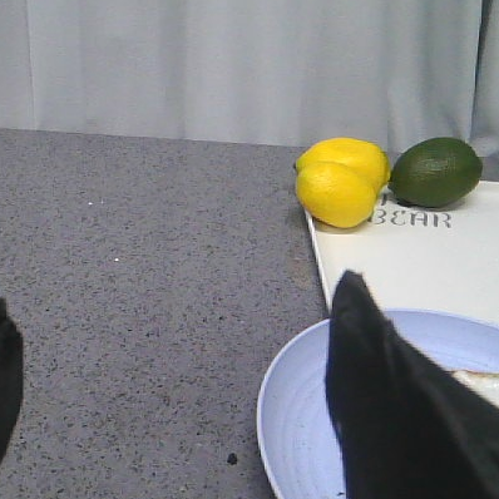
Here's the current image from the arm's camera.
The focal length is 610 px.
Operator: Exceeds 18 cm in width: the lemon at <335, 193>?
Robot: No
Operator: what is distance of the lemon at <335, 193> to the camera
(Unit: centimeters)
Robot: 54.4 cm
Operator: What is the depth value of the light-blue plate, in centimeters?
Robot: 34.6 cm
